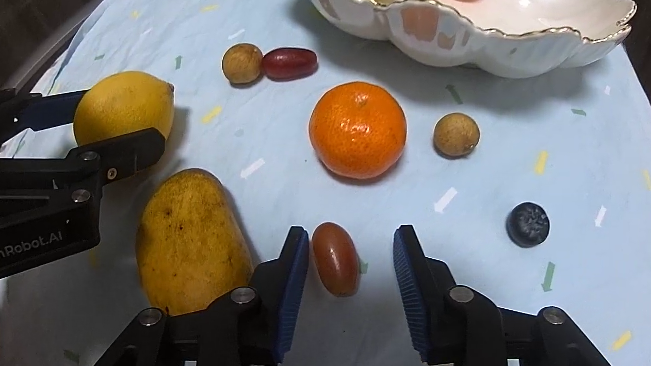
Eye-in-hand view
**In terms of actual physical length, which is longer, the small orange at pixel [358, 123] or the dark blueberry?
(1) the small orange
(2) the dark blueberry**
1

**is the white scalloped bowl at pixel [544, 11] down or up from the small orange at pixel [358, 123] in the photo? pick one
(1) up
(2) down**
1

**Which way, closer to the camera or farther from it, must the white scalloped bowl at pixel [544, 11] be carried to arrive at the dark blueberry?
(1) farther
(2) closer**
2

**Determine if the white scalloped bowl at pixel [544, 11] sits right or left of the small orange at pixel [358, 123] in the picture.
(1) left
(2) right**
2

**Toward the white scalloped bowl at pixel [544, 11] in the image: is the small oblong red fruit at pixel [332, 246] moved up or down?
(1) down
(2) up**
2

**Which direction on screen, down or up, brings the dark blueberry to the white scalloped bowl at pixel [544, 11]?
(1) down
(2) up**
2

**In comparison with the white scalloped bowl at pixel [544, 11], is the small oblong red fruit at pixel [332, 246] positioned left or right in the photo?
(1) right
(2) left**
2

